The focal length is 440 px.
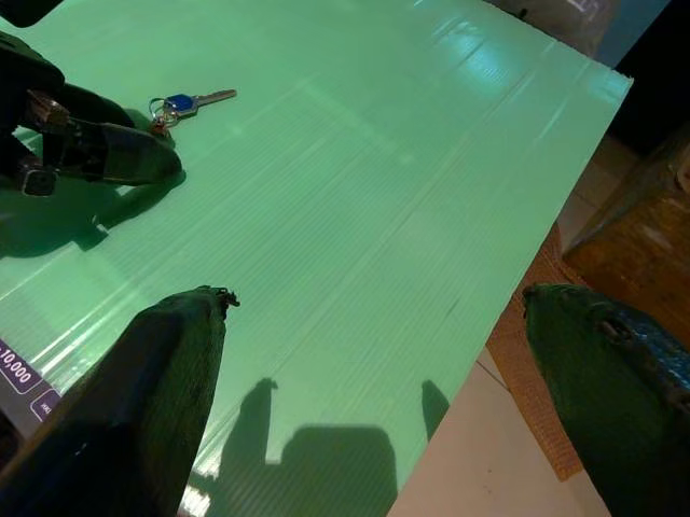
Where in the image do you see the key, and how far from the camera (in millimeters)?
[185,105], 268 millimeters

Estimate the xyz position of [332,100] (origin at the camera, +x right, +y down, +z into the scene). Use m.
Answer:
(-0.009, -0.106, 0.302)

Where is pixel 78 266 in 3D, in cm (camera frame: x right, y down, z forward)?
(-12.5, 0.5, 20.4)

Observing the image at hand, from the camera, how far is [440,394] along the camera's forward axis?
20.4 centimetres

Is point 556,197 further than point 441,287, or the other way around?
point 556,197

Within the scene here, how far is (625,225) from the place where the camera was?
0.81m

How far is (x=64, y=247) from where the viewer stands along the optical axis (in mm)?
207

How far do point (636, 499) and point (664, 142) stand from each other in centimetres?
116.9

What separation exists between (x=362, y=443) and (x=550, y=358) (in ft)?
0.38

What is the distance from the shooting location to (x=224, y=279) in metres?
0.22

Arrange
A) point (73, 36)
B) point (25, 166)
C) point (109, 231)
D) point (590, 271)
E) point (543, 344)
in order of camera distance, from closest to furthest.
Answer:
point (543, 344) < point (25, 166) < point (109, 231) < point (73, 36) < point (590, 271)

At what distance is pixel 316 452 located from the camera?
0.594ft

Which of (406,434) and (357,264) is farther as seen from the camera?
(357,264)

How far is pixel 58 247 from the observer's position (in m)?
0.21

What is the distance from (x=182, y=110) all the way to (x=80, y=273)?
4.67 inches

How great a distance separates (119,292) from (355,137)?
6.65 inches

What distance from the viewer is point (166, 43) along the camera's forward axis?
297mm

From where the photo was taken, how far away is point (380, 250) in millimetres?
243
